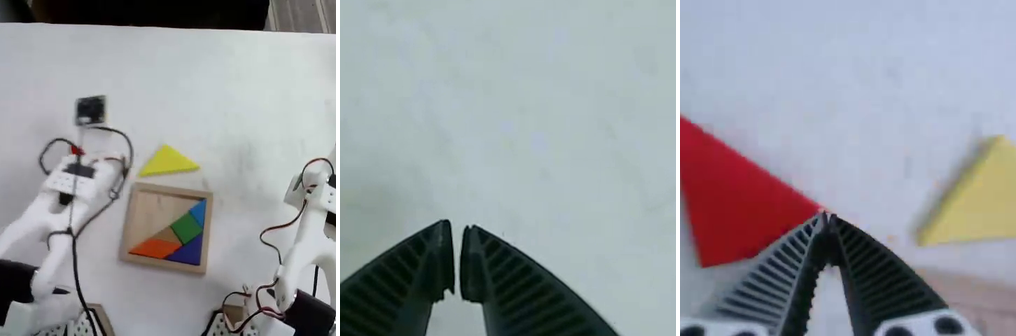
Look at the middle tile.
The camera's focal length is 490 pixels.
pixel <392, 264> vs pixel <464, 164>, which is further away
Answer in a sentence. -> Pixel <464, 164> is the more distant one.
pixel <388, 176> vs pixel <359, 328>, which is further away
Answer in a sentence. -> Pixel <388, 176> is the more distant one.
How far would I have to move to get from pixel <359, 328> to the bare table at pixel <553, 69> in a straight line, in cm? Tell me briefly. -> About 9.5 centimeters, straight-line.
please estimate depth for the bare table at pixel <553, 69>
[cm] Answer in a sentence. -> I'd estimate 15.1 centimeters.
